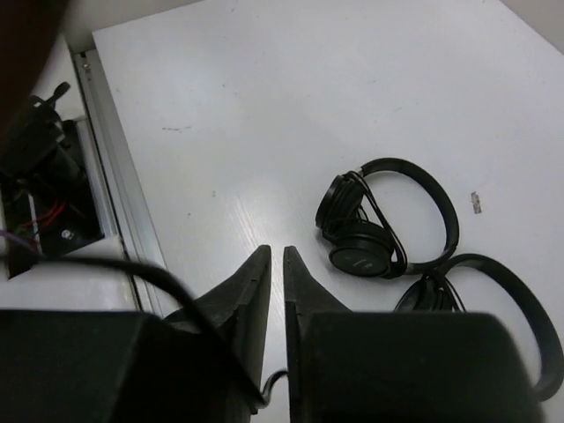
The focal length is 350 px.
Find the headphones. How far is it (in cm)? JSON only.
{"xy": [365, 244], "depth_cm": 34.7}
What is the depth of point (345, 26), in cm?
59.0
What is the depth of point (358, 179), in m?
0.399
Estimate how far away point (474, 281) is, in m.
0.395
